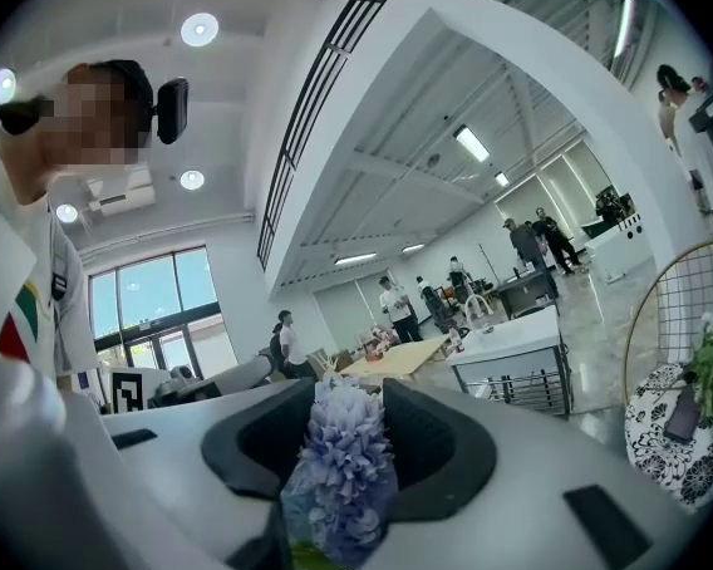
Query: How distant is point (244, 265) from point (375, 360), in m? Roughly is fine. Leave out the unit.
Result: 4.2
Query: How distant is point (316, 249) from point (252, 263), in m? Roughly is fine. Leave out the unit.
Result: 2.3
Query: How distant is point (350, 143) from point (264, 235), in m? Roughly is fine. Leave out the unit.
Result: 3.2
